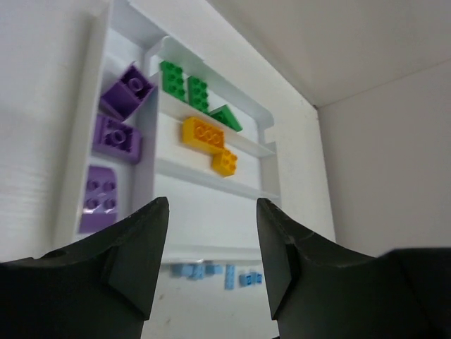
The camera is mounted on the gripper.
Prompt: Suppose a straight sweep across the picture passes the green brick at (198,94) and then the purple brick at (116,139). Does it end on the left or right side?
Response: left

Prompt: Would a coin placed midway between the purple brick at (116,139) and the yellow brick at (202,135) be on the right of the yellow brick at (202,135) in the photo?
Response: no

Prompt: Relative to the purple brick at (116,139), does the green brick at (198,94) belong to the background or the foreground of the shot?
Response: the background

